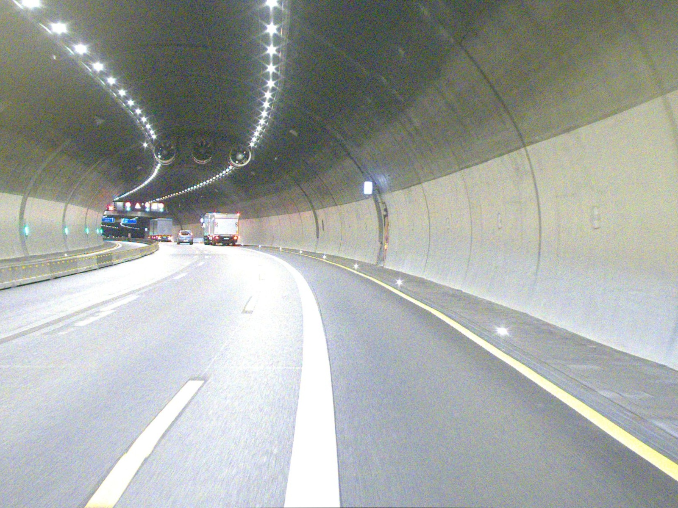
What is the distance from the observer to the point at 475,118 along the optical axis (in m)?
31.4

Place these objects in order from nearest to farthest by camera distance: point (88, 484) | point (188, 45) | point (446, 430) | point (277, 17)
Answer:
point (88, 484) → point (446, 430) → point (277, 17) → point (188, 45)

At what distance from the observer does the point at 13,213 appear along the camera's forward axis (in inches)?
2571

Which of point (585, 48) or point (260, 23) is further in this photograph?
point (260, 23)

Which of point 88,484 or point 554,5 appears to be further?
point 554,5

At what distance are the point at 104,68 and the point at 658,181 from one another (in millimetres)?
40254

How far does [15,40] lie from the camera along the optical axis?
42917mm

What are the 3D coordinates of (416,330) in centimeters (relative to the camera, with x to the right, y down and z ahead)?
(117, 114, 2177)

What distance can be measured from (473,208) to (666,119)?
70.5ft

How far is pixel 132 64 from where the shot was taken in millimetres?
56757

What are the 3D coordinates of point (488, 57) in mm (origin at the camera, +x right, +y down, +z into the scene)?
(2616, -3417, 25319)

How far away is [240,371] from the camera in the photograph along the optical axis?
1534cm

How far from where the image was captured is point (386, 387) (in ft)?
46.6

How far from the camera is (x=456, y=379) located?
14.8 m

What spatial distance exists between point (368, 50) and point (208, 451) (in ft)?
93.6

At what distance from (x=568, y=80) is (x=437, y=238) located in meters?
27.1

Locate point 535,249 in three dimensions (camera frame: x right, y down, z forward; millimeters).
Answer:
(3781, -74, 27904)

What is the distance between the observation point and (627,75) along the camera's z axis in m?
17.6

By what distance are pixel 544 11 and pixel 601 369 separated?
625cm

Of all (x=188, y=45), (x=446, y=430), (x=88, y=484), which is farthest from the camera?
(x=188, y=45)

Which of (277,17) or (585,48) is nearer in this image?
(585,48)

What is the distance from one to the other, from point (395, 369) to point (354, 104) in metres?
36.0

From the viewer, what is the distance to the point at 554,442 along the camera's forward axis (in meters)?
10.4
